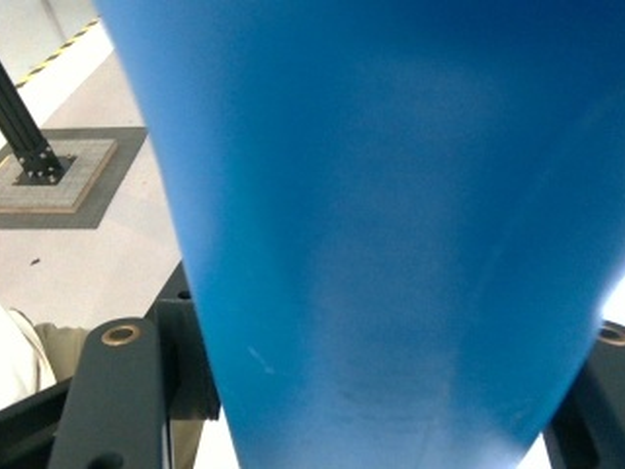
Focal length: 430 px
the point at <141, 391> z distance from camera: 0.06m
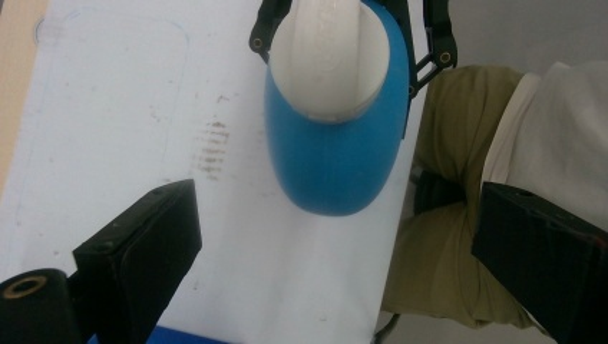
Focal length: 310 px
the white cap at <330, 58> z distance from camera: 0.08m
